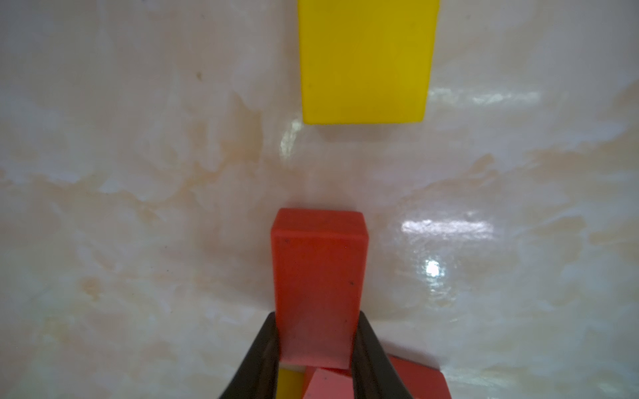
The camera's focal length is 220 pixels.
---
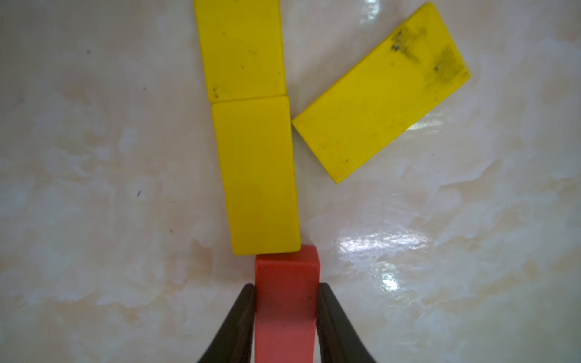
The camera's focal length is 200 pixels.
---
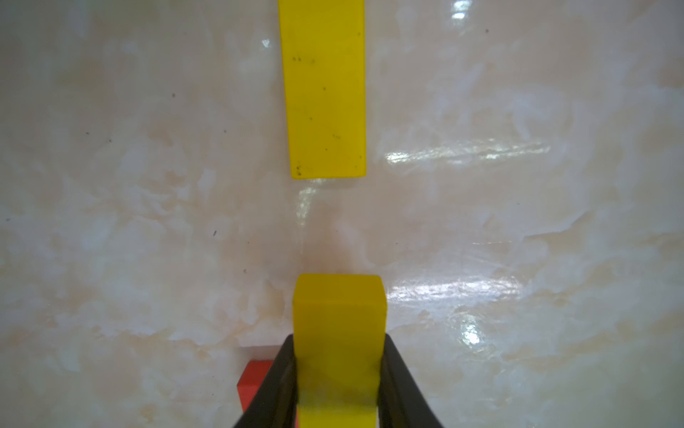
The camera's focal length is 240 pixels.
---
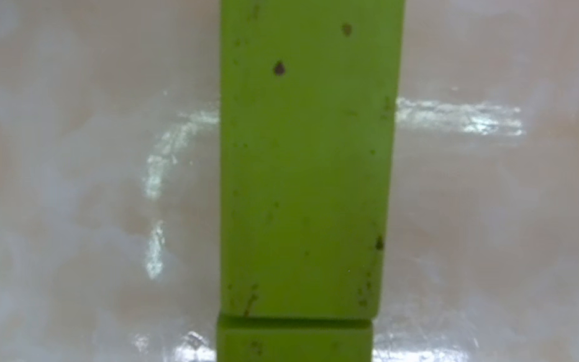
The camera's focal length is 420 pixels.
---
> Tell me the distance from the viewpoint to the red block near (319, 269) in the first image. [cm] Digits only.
7.1
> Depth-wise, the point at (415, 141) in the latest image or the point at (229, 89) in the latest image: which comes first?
point at (229, 89) in the latest image
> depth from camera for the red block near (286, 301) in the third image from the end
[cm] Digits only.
9.0
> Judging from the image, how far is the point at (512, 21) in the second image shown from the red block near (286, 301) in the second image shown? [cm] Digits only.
14.5
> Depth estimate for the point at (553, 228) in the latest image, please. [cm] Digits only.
10.2
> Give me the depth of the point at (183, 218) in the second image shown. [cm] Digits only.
10.3
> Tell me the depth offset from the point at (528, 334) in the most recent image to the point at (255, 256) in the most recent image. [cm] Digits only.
-3.6
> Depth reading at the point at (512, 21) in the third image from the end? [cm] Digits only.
8.3
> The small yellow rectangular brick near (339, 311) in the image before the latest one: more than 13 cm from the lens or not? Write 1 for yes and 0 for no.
0
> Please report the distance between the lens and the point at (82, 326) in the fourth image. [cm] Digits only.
11.0
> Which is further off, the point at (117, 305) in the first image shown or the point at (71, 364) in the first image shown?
point at (71, 364) in the first image shown
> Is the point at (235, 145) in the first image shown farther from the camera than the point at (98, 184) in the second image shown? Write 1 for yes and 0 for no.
0
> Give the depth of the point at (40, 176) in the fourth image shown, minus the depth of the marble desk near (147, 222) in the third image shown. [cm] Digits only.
-2.1
